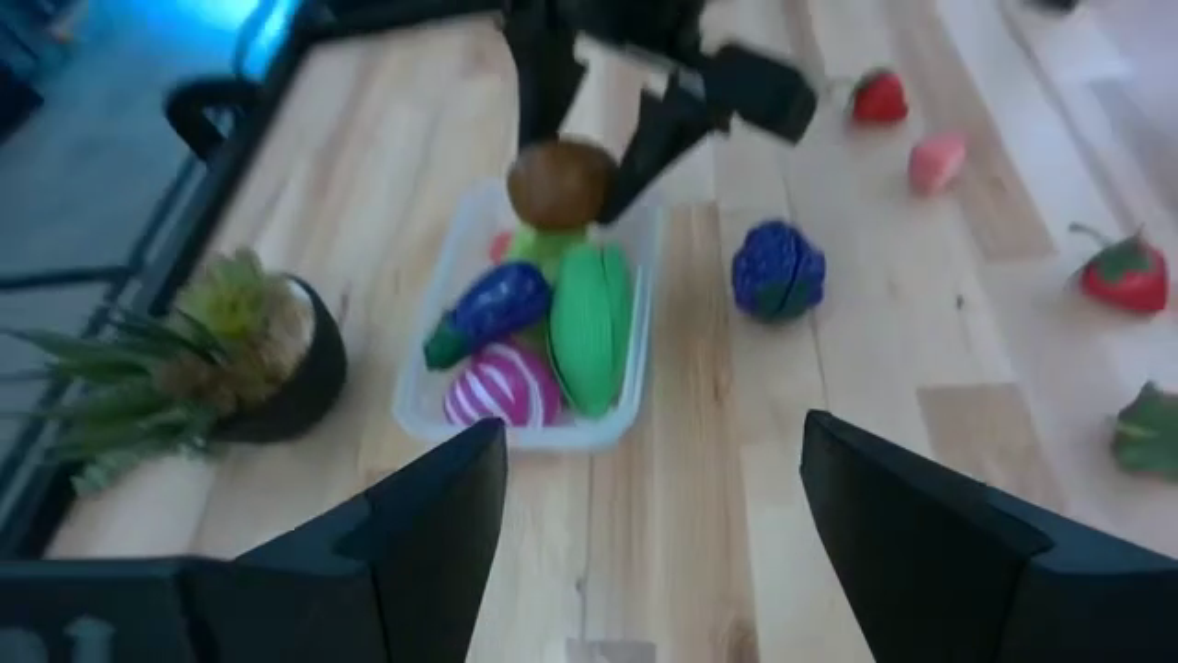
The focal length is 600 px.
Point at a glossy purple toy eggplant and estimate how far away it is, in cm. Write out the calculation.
Pixel: (505, 302)
Opposite edges: (429, 338), (544, 280)
Apparent size = √((544 − 429)² + (338 − 280)²) = 129 px
Real size ≈ 6.4 cm
Depth = focal length × real size ÷ apparent size = 600 × 6.4 ÷ 129 = 29.8 cm
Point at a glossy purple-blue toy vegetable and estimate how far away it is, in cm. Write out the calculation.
Pixel: (779, 264)
Opposite edges: (739, 251), (822, 300)
Apparent size = √((822 − 739)² + (300 − 251)²) = 96 px
Real size ≈ 4.9 cm
Depth = focal length × real size ÷ apparent size = 600 × 4.9 ÷ 96 = 30.6 cm
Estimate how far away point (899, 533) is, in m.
0.076
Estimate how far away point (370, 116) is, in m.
0.534
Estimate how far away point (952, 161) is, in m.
0.344
